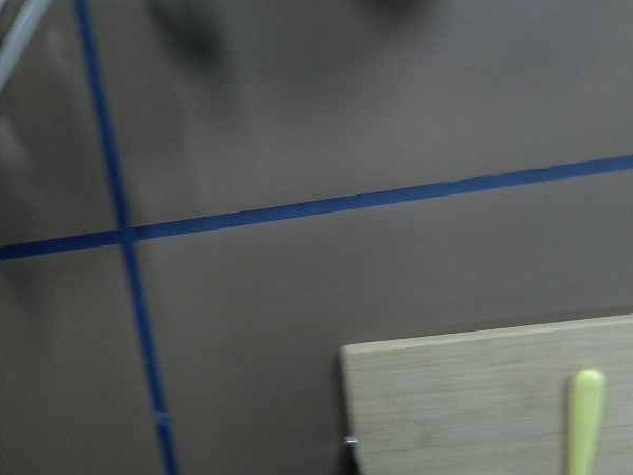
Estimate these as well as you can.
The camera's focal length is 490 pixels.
Could you estimate how far pixel (358, 243) is from the camera? (in cm) about 35.5 cm
Checking: how far is pixel (221, 217) from pixel (357, 264)? (in cm) about 10.3 cm
From this vantage point, how far off is pixel (241, 323)? (in cm) about 35.8 cm
Give me the depth of pixel (532, 378). (in cm) about 34.3 cm
Can you estimate how far pixel (532, 378) is from pixel (241, 323)? (in cm) about 20.8 cm
Looking at this photo, what's the depth of pixel (357, 264)? (in cm) about 35.5 cm
Distance of pixel (16, 422) from the lens? (in cm) about 36.3 cm
